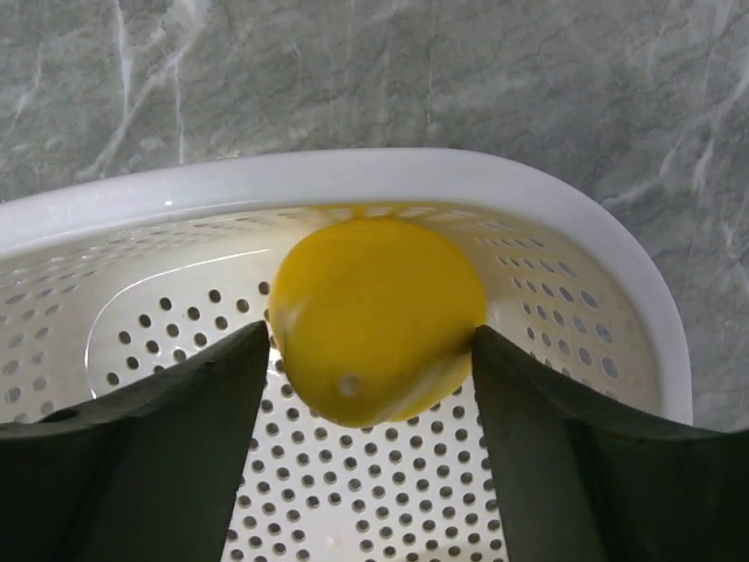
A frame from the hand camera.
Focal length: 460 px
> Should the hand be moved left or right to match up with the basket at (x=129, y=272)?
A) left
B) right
A)
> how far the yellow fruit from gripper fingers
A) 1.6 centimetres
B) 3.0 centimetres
A)
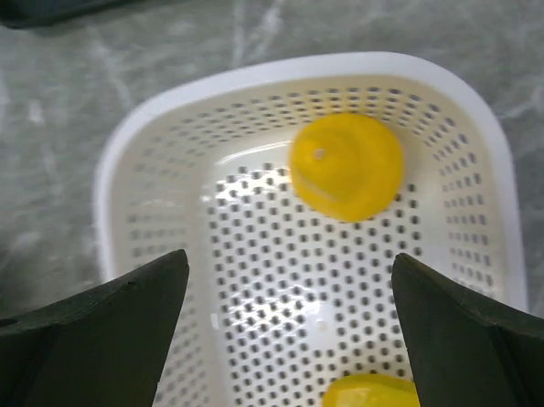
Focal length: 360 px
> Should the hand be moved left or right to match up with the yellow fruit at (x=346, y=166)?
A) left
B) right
B)
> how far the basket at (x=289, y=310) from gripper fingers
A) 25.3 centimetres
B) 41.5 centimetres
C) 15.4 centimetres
C)
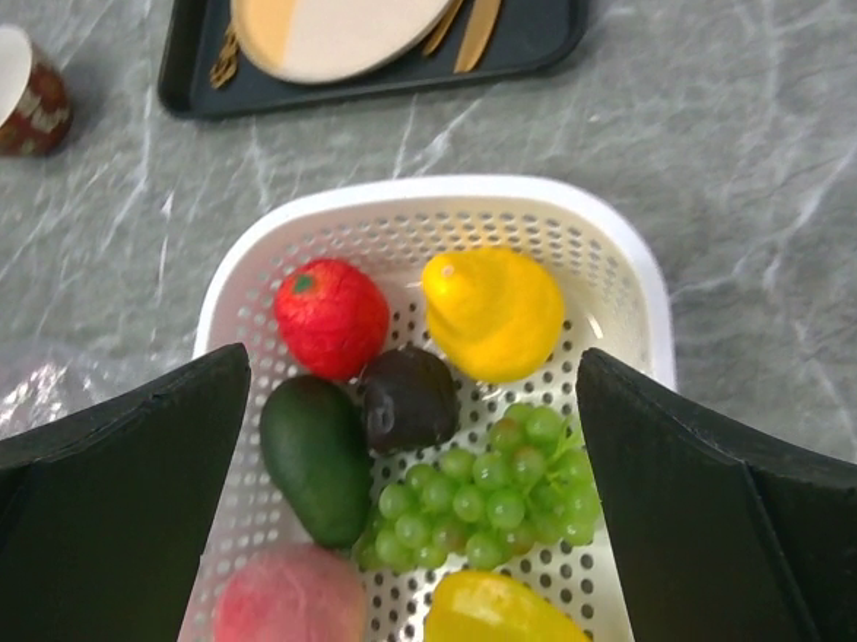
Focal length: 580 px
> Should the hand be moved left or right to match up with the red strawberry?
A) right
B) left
B)
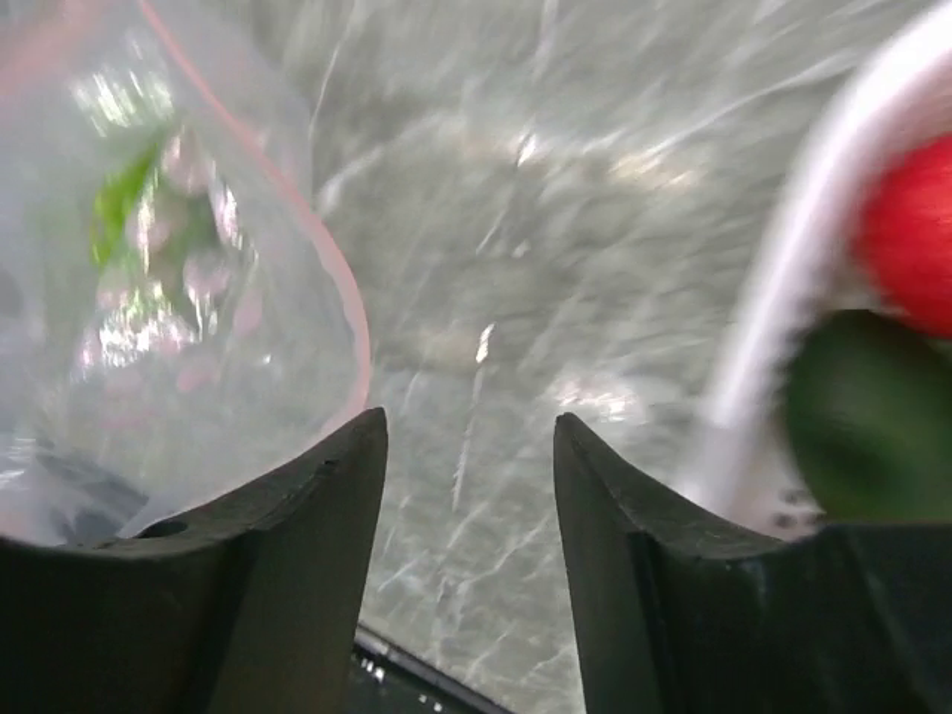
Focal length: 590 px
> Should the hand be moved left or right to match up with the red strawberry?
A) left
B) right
B)
